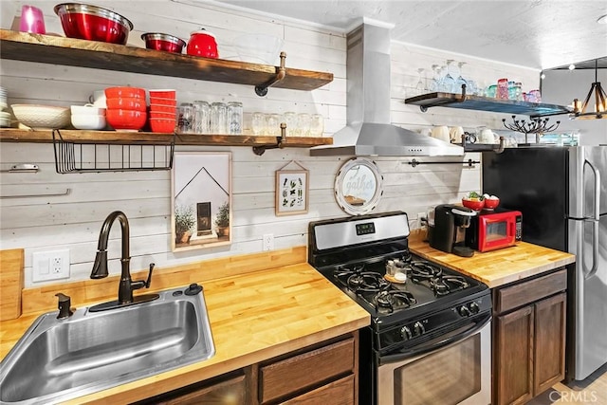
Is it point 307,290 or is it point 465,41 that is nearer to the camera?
point 307,290

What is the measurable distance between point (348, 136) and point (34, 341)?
1.61 metres

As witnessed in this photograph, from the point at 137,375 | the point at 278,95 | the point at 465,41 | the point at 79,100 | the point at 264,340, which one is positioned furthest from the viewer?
the point at 465,41

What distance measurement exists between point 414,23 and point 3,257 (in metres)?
2.37

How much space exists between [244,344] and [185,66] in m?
1.15

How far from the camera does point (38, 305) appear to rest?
52.6 inches

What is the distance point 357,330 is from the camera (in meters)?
1.30

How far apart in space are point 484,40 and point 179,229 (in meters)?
2.32

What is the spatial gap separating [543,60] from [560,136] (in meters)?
0.84

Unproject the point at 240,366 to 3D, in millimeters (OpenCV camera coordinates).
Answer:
(-212, 552, 1051)

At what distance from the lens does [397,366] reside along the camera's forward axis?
4.29ft

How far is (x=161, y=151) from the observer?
60.3 inches

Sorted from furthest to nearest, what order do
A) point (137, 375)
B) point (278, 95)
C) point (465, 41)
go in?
point (465, 41), point (278, 95), point (137, 375)

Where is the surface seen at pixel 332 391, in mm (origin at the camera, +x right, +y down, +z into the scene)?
(114, 744, 1230)

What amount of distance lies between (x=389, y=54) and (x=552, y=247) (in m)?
1.70

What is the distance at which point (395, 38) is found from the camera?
2.09 metres

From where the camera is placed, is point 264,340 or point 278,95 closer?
point 264,340

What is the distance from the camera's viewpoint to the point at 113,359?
1293mm

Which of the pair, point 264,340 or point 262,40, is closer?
point 264,340

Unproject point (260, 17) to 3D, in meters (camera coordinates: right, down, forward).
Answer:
(-0.24, -1.01, 1.71)

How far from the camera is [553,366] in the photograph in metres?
1.94

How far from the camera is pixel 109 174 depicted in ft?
4.75

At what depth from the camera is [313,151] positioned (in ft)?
6.00
